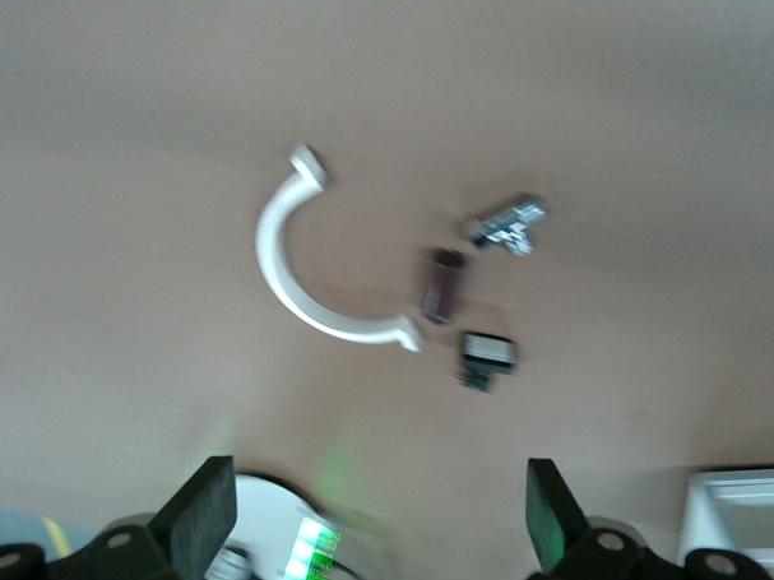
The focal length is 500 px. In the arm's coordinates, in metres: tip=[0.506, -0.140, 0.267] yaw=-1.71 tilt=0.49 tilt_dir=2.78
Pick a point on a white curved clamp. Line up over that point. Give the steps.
White curved clamp: pixel (307, 181)
Where the gripper would land: (436, 193)
Error right in the picture ≈ -0.098 m
Error up in the picture ≈ 0.014 m
Picture right, in the arm's axes = (cos(yaw), sin(yaw)) = (cos(-1.71), sin(-1.71)) = (-0.139, -0.990)
Picture up, in the arm's axes = (-sin(yaw), cos(yaw)) = (0.990, -0.139)
Move = error right * picture right + error up * picture up = -0.098 * (-0.139, -0.990) + 0.014 * (0.990, -0.139) = (0.027, 0.095) m
Target = tip + move = (0.506, -0.140) + (0.027, 0.095) = (0.533, -0.045) m
Distance to move = sqrt(0.027^2 + 0.095^2) = 0.099 m
Lined up to begin with (within 0.02 m)? 0.099 >= 0.02, so no
